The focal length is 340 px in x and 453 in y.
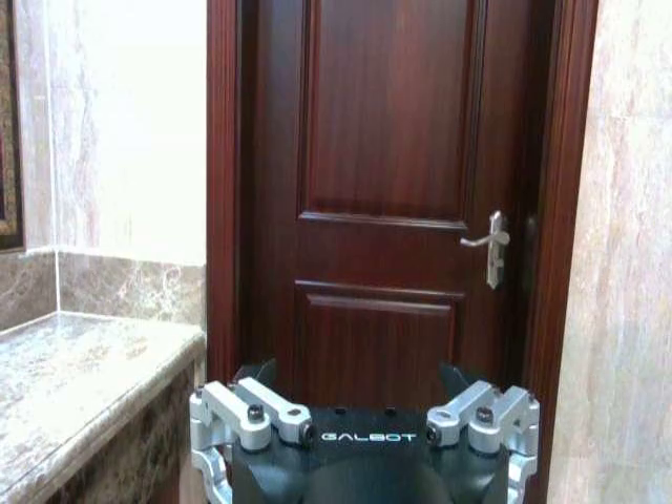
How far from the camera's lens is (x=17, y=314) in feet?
2.336

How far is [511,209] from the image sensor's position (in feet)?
2.596

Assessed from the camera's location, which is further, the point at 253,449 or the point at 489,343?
the point at 489,343

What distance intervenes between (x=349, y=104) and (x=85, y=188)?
0.622 m

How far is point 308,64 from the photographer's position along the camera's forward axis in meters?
0.799

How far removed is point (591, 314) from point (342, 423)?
30.16 inches

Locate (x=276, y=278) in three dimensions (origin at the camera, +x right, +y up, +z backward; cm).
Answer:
(-15.2, -4.1, -82.8)

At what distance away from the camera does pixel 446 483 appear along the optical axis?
114 mm

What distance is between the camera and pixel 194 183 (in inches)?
29.99

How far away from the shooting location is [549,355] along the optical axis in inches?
27.65

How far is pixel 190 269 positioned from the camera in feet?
2.490

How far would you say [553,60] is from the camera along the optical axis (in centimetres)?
70.6

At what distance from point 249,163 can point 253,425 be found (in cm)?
70.6

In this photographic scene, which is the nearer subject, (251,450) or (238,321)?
(251,450)

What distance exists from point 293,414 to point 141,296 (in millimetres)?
772

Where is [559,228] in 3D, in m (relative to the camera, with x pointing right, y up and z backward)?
(0.447, 0.043, -0.688)

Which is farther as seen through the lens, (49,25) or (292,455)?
(49,25)

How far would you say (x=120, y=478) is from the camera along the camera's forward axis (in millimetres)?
535

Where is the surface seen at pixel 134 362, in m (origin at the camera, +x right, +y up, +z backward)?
(-0.365, -0.143, -0.607)

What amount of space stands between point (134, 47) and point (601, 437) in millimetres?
1193

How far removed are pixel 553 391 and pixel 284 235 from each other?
0.638 m
